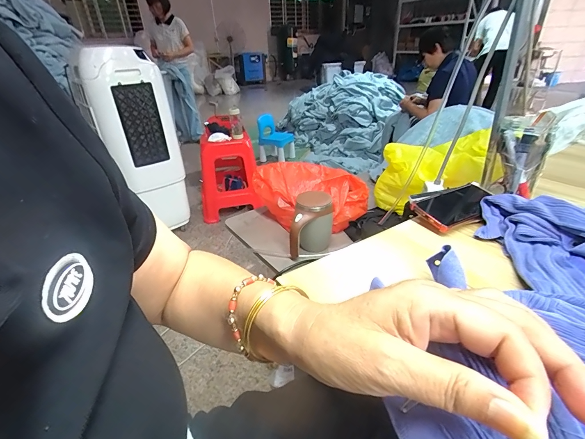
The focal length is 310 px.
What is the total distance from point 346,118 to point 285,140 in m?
0.596

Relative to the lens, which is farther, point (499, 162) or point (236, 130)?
point (236, 130)

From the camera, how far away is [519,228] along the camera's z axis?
0.460 metres

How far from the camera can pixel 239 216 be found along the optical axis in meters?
0.969

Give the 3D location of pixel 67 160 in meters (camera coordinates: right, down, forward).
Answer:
(-0.120, -0.032, 0.165)

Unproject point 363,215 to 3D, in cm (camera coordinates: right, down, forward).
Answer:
(20.2, -1.2, 88.3)

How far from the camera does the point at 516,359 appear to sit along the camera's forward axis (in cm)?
13.4

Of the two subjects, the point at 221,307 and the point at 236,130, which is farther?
the point at 236,130

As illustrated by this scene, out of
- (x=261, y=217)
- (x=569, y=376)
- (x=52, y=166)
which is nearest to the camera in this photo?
(x=569, y=376)

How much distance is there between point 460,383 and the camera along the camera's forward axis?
0.442ft

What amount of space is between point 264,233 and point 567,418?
0.786m

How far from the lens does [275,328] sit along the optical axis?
0.198 m

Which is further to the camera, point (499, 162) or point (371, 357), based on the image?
point (499, 162)

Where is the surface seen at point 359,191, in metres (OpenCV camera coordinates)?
(0.184, -0.076, 0.846)

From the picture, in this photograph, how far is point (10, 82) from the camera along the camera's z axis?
152mm

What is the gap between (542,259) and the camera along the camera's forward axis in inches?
15.98

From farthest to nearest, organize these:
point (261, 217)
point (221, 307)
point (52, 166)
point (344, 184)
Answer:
point (261, 217) → point (344, 184) → point (221, 307) → point (52, 166)

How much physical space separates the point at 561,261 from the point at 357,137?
2.362 metres

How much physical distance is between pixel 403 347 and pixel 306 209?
566 millimetres

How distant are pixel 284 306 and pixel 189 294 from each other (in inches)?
4.69

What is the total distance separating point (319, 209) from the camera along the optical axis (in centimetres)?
70.7

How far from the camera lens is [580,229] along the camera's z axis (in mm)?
410
